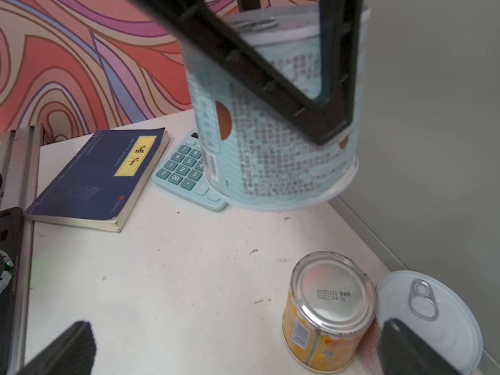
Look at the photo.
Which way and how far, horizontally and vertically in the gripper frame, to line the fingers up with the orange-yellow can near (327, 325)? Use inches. right: 2.7 in; down: 4.2 in
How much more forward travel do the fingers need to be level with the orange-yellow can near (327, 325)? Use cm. ~8.1 cm
